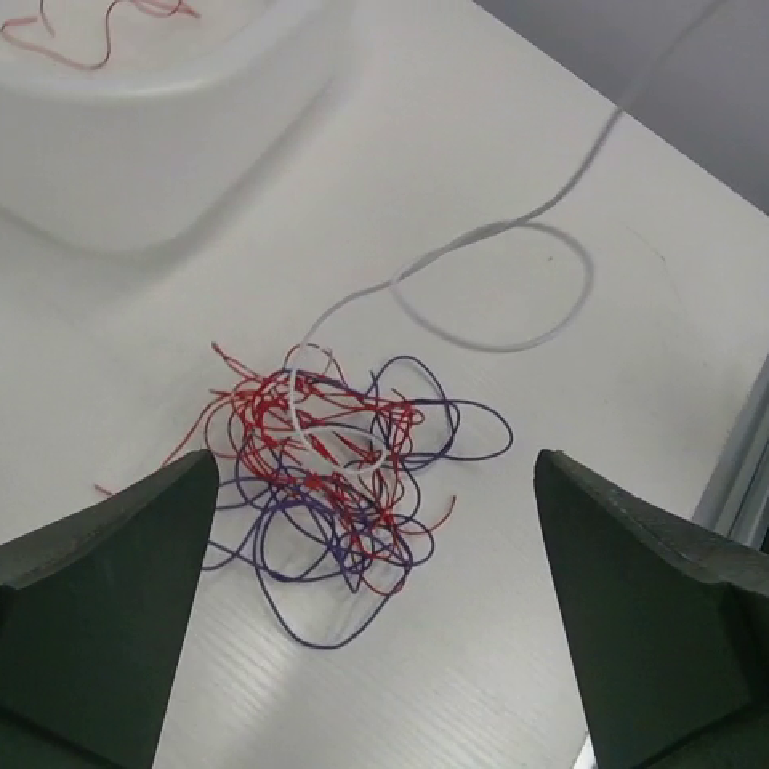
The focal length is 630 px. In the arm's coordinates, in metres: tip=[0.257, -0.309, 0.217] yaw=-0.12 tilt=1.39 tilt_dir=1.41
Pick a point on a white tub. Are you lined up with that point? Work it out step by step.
White tub: at (114, 156)
Spot straight below the gripper: (292, 611)
Gap right in the image ~ -0.107 m
Gap up in the image ~ 0.186 m
Image right, in the arm's axes = (cos(yaw), sin(yaw)) = (cos(-0.12), sin(-0.12)) = (0.993, -0.120)
Image up, in the arm's axes = (-sin(yaw), cos(yaw)) = (0.120, 0.993)
Move = gap right * image right + gap up * image up = -0.107 * (0.993, -0.120) + 0.186 * (0.120, 0.993) = (-0.084, 0.198) m
Target = tip + move = (0.257, -0.309) + (-0.084, 0.198) = (0.173, -0.111) m
Distance to move = sqrt((-0.084)**2 + 0.198**2) = 0.215 m
Lined up (within 0.02 m)? 0.215 >= 0.02, so no
